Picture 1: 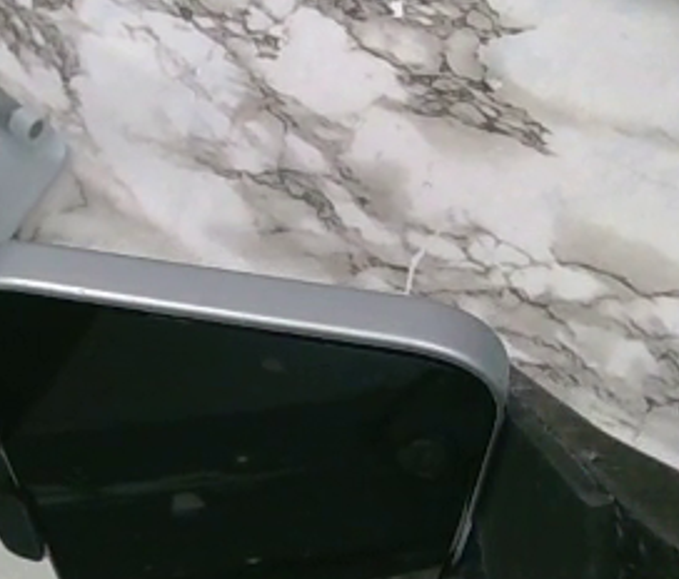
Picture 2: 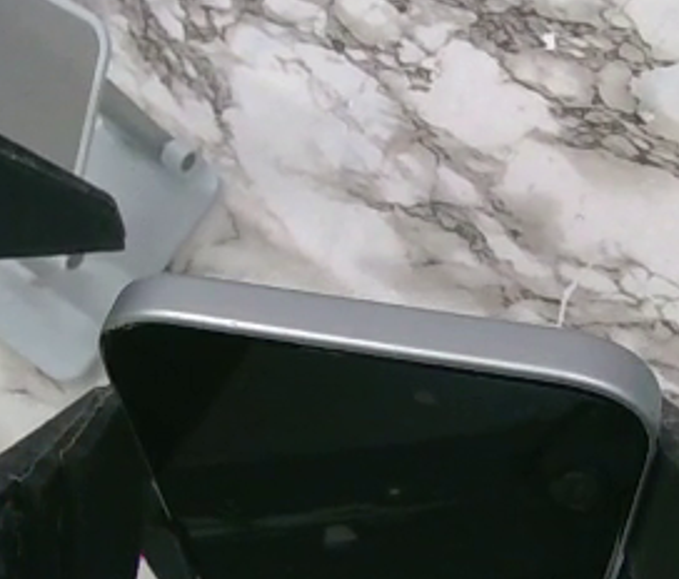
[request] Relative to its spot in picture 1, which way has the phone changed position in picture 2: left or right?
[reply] right
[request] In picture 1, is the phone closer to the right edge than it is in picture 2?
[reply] no
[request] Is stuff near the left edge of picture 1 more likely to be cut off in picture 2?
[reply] no
